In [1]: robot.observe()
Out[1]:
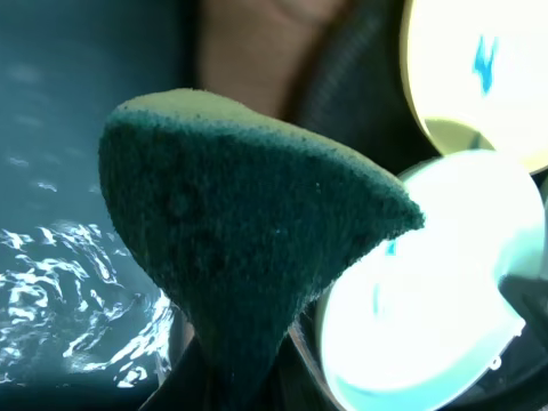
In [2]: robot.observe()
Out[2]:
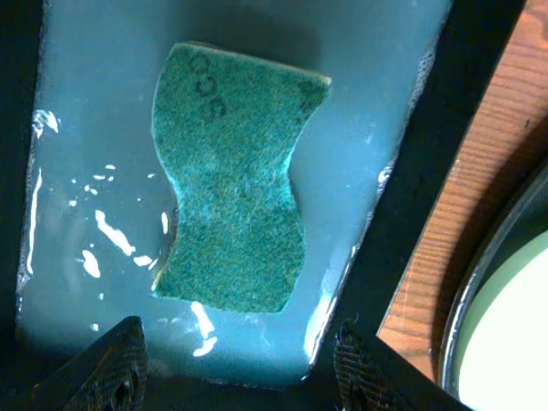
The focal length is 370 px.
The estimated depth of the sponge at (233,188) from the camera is 17.1 centimetres.
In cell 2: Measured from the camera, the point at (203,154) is 16.4 centimetres away.
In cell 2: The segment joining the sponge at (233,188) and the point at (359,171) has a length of 7.0 centimetres.
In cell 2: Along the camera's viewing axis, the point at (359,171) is 20.0 centimetres out.
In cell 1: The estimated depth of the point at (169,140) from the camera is 6.0 centimetres.
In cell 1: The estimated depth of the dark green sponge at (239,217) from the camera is 6.2 centimetres.
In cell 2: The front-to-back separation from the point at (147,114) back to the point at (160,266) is 2.7 centimetres.
